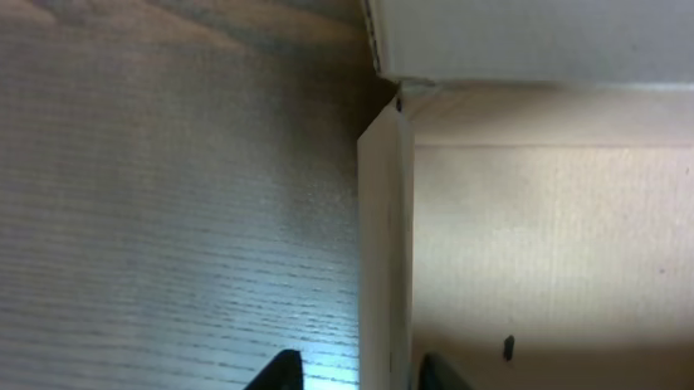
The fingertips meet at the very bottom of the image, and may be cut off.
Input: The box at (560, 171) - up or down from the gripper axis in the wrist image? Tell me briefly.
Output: That's a move up.
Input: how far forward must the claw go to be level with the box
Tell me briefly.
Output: Looks like 10.2 cm.
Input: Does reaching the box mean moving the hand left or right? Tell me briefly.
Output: Right for the box.
